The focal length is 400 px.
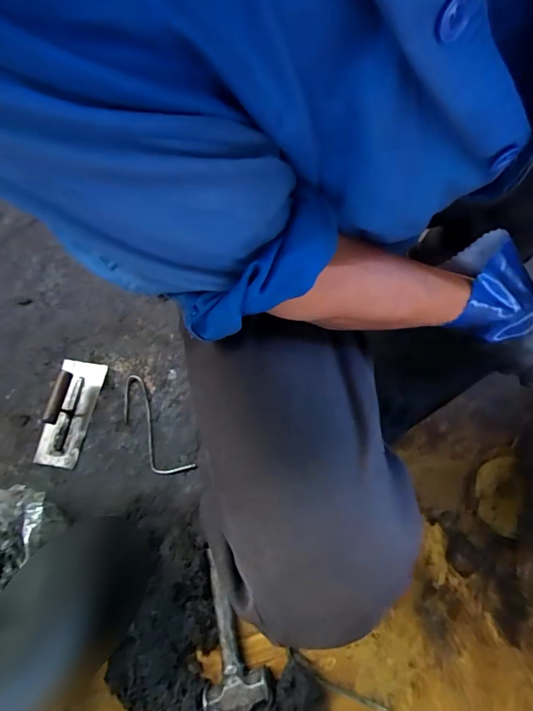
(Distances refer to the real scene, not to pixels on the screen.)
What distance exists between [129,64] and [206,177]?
0.195 feet

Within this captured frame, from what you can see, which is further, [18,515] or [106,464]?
[106,464]

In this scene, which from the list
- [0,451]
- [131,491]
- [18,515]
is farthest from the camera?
[0,451]

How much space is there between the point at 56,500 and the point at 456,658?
69.7cm

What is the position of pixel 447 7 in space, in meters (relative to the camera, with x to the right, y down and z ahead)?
(0.081, -0.157, 0.180)

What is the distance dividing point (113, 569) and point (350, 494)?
0.528m

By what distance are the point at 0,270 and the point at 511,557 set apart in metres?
1.200

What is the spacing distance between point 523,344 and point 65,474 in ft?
2.520

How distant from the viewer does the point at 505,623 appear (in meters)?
0.606

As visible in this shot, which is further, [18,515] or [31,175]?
[18,515]

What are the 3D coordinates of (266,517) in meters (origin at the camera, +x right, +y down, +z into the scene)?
(0.000, 0.095, 0.236)

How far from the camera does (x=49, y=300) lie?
865 mm

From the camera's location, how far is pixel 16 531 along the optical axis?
0.512 m

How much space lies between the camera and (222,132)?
0.633 feet

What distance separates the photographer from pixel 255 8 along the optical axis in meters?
0.156

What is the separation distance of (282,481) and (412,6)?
244 mm

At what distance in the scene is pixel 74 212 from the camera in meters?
0.208

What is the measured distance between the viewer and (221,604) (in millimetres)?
613

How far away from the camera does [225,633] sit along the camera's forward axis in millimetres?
602

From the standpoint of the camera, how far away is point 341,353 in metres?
0.344

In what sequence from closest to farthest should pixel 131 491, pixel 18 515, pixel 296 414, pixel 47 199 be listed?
pixel 47 199
pixel 296 414
pixel 18 515
pixel 131 491

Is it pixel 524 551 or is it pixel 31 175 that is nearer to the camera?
pixel 31 175

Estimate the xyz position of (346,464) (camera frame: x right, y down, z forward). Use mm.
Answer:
(51, 69, 252)
